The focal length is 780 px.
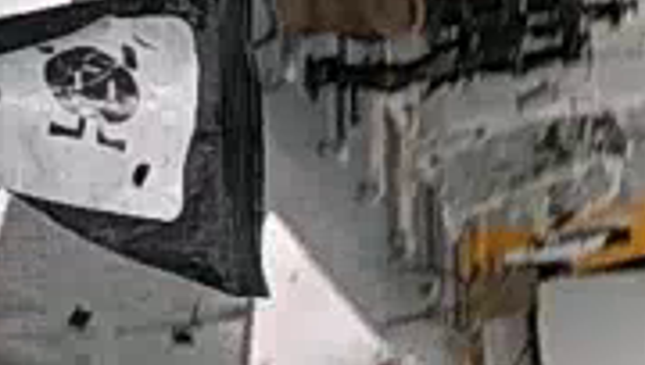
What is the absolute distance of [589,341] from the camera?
8.05 metres

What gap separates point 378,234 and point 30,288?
2.78 meters

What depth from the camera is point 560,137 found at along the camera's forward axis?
4.30 meters

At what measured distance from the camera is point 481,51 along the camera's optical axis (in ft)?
10.85

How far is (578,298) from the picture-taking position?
8.17 meters

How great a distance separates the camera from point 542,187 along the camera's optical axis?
17.608 feet

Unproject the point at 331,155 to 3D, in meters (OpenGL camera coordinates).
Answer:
(0.032, 0.133, -3.748)

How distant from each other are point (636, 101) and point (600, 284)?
2.61 metres

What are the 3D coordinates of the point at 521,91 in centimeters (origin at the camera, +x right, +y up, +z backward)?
(133.8, 63.4, -543.2)

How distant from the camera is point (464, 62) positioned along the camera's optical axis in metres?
3.38

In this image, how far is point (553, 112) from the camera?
530.8cm

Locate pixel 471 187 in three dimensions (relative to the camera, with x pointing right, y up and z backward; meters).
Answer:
(1.056, -0.027, -5.806)

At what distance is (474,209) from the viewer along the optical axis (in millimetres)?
5809

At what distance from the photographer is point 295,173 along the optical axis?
3.30 m
